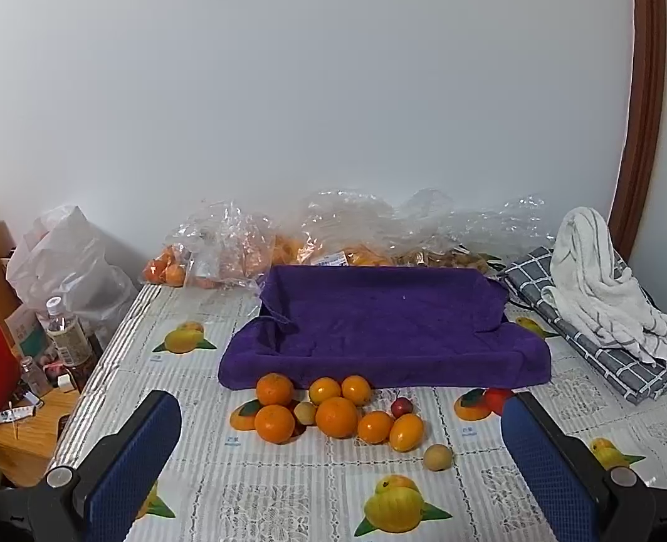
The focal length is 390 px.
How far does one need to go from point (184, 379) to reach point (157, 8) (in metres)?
0.601

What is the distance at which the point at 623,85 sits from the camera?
0.562 metres

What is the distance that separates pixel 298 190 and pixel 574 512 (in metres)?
0.651

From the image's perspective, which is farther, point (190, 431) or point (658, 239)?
point (658, 239)

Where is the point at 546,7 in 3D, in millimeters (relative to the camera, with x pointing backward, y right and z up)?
(-502, 384, 489)

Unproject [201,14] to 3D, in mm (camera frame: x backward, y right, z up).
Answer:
(-514, -222, 430)

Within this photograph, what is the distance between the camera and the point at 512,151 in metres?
0.639

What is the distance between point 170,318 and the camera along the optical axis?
20.68 inches

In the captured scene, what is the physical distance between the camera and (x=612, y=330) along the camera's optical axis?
0.427 meters

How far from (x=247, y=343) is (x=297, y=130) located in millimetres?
375

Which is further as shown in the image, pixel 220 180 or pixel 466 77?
pixel 220 180

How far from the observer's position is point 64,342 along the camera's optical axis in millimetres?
498

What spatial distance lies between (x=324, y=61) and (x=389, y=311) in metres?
0.414

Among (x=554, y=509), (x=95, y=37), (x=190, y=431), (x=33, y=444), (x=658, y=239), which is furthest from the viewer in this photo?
(x=658, y=239)

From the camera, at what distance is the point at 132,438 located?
0.080 meters

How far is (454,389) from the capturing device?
419 mm

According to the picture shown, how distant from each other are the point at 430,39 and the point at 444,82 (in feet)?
0.263

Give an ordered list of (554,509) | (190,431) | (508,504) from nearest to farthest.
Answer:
(554,509) → (508,504) → (190,431)

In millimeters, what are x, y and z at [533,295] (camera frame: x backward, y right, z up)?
(-537, 309, -35)

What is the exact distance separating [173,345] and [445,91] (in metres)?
0.584

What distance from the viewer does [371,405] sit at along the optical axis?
1.321 feet

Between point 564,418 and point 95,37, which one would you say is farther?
point 95,37

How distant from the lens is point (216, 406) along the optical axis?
0.393m
